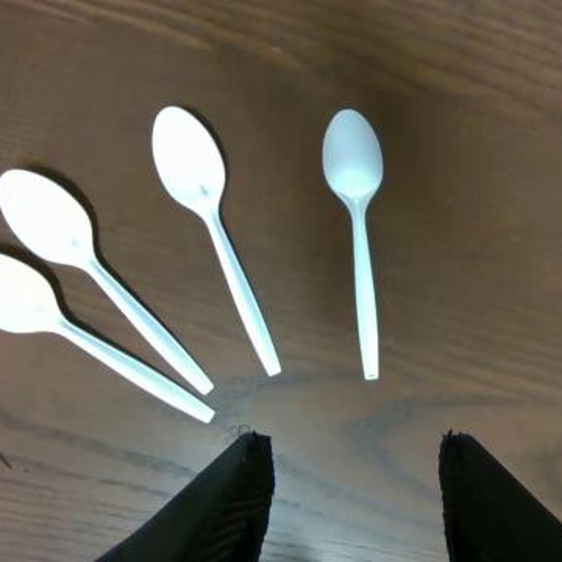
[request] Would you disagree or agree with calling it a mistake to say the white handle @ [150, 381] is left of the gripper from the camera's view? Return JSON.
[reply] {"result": "disagree"}
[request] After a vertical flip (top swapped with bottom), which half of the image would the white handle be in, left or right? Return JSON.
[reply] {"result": "left"}
